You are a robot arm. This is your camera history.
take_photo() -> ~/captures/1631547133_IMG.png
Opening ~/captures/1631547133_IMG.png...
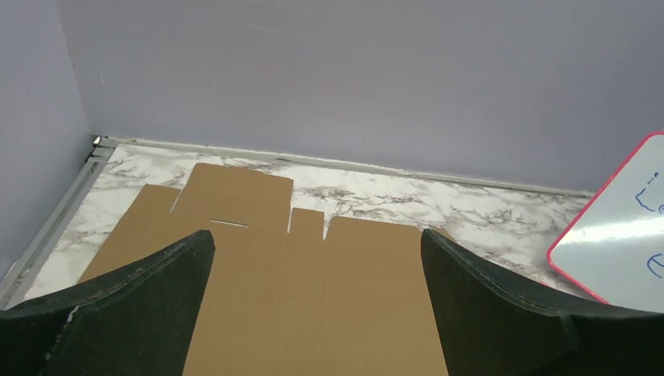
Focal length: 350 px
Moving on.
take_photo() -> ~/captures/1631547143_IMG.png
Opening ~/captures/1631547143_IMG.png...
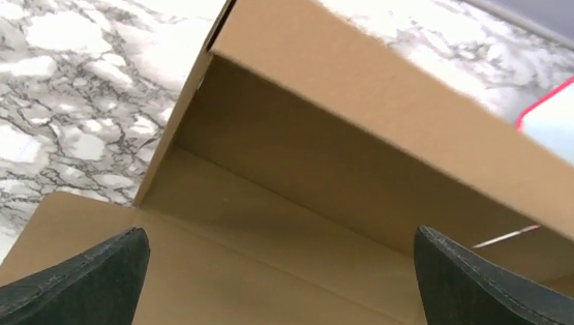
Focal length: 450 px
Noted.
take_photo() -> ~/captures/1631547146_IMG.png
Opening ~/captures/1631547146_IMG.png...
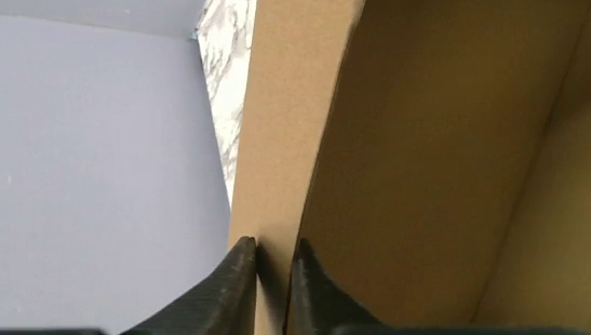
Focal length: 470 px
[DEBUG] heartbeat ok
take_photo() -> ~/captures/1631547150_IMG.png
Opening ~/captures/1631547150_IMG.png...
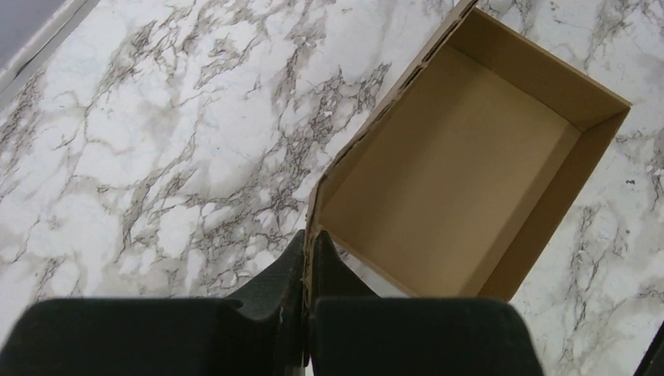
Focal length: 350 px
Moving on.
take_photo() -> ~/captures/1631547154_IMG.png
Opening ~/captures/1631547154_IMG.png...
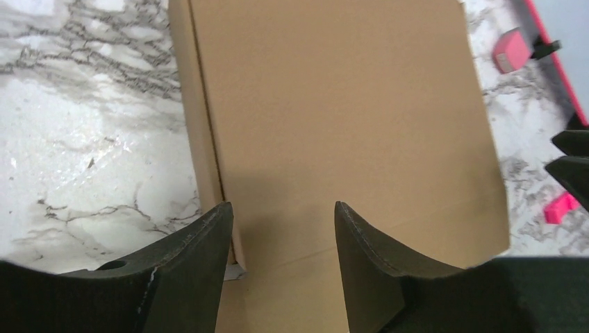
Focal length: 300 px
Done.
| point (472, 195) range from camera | 10.3 inches |
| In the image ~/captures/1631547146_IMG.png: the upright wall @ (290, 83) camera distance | 5.0 inches |
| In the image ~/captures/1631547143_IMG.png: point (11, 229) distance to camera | 11.1 inches |
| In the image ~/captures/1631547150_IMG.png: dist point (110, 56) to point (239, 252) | 10.8 inches |
